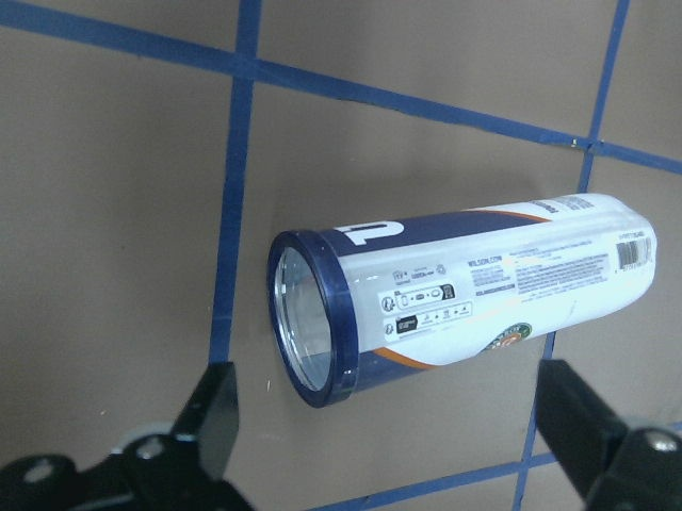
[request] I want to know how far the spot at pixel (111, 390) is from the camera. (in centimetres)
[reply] 22.9
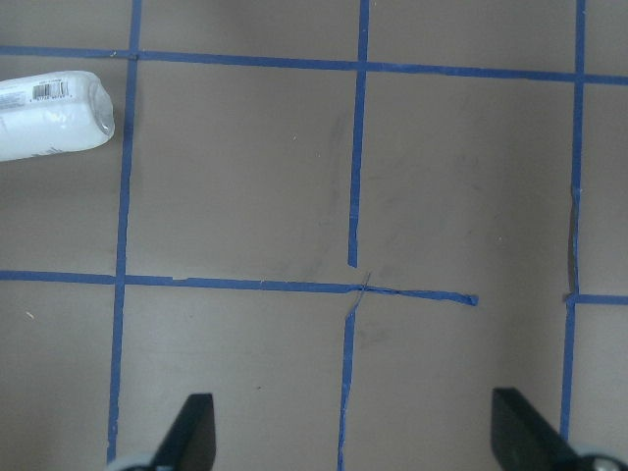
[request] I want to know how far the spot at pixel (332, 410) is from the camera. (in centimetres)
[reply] 47.9
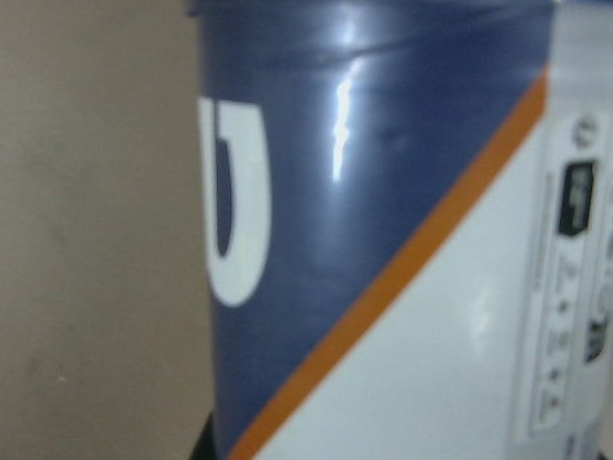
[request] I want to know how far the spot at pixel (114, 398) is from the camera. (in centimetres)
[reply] 25.9
